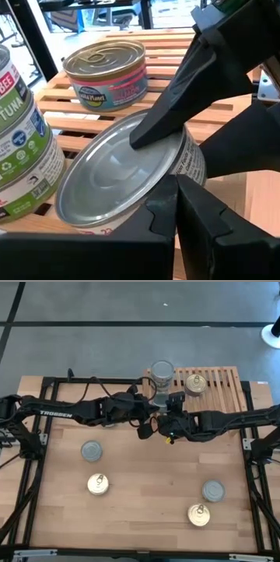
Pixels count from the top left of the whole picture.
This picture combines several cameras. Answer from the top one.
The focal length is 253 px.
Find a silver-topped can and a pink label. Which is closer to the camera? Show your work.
Silver-topped can: pixel (123, 175), depth ≈ 13.0 cm
Pink label: pixel (125, 89), depth ≈ 25.0 cm
Comparison: 13.0 < 25.0
Closer to the camera: silver-topped can
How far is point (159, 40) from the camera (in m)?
0.40
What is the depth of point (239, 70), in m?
0.10
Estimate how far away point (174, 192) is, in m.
0.09
